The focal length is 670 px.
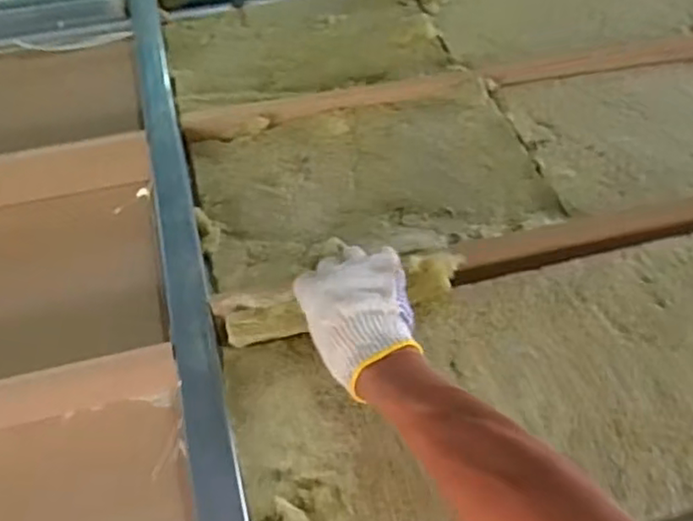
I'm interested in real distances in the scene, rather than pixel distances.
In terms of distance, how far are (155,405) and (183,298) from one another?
0.346 feet

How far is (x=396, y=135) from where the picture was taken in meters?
0.846

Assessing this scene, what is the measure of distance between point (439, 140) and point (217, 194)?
280mm

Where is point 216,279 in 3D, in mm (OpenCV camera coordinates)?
(-139, 20, 720)

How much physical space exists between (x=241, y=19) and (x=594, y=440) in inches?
30.79

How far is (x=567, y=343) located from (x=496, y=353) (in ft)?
0.228

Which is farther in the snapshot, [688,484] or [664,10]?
[664,10]

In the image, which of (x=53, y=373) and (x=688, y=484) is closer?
(x=688, y=484)

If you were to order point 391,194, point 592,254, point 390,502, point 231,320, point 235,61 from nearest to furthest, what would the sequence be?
point 390,502 → point 231,320 → point 592,254 → point 391,194 → point 235,61

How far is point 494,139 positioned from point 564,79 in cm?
16.3

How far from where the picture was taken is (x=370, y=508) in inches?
21.07

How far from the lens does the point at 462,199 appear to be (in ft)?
2.534

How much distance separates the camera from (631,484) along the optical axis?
54.6cm

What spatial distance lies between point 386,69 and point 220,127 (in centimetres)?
24.9

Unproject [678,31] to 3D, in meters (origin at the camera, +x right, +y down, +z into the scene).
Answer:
(0.490, -0.338, 0.996)

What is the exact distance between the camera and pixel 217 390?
0.591 meters

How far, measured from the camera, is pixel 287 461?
1.846 ft

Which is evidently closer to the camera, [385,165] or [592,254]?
[592,254]

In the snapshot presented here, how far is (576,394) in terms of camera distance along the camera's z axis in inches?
23.62

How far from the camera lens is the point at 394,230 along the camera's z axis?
737mm

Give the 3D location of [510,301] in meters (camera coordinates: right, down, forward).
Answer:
(0.163, 0.041, 0.666)

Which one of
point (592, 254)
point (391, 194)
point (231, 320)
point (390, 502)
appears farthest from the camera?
point (391, 194)

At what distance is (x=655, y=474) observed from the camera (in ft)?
1.813
